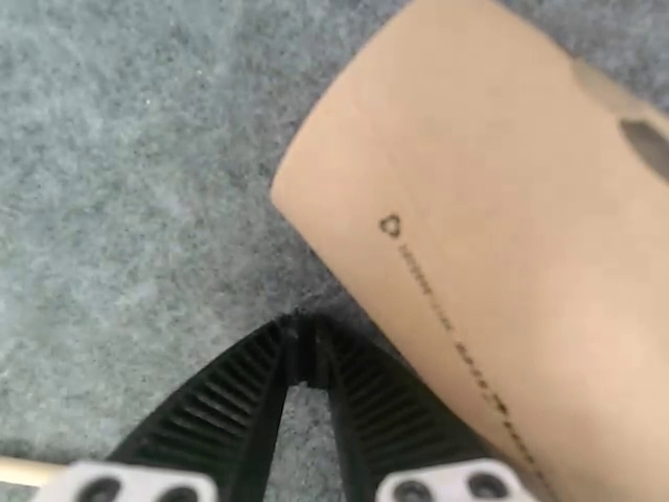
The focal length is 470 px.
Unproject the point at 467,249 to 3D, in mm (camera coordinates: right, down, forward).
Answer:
(23, 0, 81)

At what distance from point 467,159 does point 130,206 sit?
0.285 ft

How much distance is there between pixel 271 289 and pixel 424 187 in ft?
0.186

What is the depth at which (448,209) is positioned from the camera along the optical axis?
3.20 inches

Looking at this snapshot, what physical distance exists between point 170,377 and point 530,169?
10.1cm

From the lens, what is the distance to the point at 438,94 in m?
0.081

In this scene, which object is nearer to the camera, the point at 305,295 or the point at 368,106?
the point at 368,106

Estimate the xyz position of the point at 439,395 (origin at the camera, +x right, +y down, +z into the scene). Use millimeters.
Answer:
(22, 29, 94)

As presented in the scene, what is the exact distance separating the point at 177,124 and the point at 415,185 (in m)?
0.070

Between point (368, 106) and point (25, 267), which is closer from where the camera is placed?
point (368, 106)

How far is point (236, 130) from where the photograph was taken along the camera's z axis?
122mm

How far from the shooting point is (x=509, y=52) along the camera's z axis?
79 millimetres

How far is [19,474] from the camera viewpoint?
0.406 feet

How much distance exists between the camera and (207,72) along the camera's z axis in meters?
0.122

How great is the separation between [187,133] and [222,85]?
1.5 centimetres

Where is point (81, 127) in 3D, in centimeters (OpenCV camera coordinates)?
(-6.4, -3.1, 12.3)

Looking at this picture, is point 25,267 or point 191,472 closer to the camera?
point 191,472

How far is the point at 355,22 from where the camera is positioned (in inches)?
4.71

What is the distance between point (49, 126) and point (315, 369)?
92 mm

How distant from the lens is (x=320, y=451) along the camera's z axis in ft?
0.410

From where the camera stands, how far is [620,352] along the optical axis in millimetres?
71
